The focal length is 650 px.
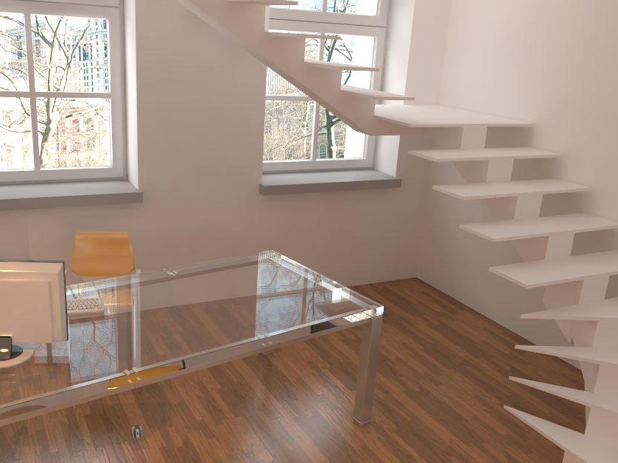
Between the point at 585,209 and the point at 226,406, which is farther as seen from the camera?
the point at 585,209

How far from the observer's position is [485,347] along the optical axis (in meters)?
4.92

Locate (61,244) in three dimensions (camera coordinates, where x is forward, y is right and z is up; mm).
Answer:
(4627, -1766, -95)

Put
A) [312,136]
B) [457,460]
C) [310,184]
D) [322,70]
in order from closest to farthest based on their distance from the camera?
[457,460]
[322,70]
[310,184]
[312,136]

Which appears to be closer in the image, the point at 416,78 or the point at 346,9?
the point at 416,78

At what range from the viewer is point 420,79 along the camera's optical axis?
5.68 metres

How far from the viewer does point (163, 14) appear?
178 inches

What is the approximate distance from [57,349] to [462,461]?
219cm

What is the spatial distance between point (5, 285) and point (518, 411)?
279 centimetres

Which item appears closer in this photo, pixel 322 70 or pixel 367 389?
pixel 367 389

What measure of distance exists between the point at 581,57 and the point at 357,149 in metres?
2.34

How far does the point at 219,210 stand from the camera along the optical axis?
202 inches

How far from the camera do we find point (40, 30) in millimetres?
6071

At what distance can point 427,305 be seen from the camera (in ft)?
18.5

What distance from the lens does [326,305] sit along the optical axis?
3593mm

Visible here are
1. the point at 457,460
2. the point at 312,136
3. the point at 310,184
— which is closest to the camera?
the point at 457,460

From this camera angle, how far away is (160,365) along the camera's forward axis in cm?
282

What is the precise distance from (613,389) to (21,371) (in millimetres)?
3013

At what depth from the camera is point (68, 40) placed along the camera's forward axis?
6.20 m

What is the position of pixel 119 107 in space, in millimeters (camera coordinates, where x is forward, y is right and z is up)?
(4876, -1412, 927)

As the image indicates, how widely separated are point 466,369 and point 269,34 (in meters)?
2.62

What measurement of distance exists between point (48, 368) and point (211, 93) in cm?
267

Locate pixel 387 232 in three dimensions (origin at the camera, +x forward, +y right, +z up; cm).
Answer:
(599, 72, -1)
